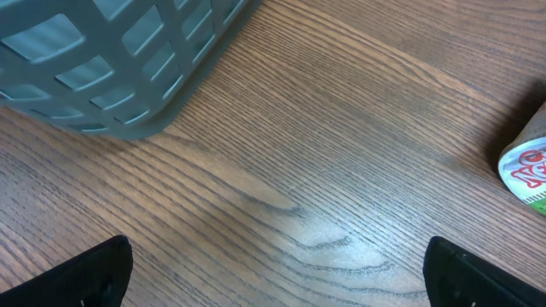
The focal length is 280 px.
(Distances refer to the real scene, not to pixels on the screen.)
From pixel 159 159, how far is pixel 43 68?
110 millimetres

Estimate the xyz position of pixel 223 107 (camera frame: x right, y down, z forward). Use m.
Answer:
(-0.040, -0.037, 0.219)

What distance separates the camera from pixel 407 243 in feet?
0.61

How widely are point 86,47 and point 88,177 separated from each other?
129mm

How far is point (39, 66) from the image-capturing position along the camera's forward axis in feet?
0.33

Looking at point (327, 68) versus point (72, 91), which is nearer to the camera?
point (72, 91)

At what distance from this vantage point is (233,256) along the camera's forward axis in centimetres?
18.4

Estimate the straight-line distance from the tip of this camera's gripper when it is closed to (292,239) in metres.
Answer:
0.10

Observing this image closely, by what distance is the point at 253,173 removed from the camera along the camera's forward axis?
0.20m

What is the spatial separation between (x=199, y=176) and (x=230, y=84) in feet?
0.26

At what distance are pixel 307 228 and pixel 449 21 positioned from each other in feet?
0.74

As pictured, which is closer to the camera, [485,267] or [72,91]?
[485,267]

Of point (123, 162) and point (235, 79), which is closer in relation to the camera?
point (123, 162)

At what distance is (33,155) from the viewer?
8.09 inches

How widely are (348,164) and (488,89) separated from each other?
13.8 cm

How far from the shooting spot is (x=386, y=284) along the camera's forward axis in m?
0.18

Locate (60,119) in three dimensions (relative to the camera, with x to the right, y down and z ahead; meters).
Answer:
(-0.114, -0.018, 0.146)

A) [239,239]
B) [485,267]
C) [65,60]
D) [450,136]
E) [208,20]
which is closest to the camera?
[485,267]

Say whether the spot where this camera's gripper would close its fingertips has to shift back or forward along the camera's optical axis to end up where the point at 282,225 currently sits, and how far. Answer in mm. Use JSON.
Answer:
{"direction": "forward", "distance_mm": 95}

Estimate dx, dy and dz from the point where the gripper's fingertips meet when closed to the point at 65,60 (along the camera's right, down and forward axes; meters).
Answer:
(-0.077, -0.069, 0.008)

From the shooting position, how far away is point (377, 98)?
222 mm

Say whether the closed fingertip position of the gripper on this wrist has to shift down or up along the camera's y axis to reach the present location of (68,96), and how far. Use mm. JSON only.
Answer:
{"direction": "up", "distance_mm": 59}

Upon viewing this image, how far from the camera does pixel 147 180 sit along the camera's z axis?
20.0cm

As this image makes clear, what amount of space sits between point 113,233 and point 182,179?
0.06 m

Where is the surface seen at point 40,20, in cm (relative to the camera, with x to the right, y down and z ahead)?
(-7.3, -4.2, 8.6)

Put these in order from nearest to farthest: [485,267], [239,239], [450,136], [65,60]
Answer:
[485,267] → [65,60] → [239,239] → [450,136]

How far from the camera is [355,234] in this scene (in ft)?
0.62
